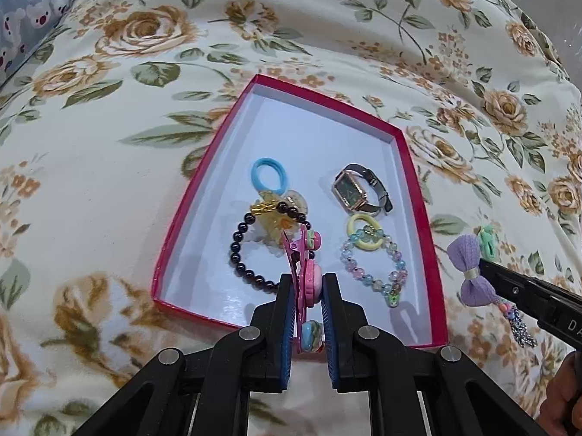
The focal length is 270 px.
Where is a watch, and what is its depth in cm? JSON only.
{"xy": [348, 190], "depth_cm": 24.9}
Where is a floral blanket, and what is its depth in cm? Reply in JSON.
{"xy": [84, 155], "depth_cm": 18.9}
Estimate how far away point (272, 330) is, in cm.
8.2
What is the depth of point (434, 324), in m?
0.195
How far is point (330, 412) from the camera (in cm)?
14.2
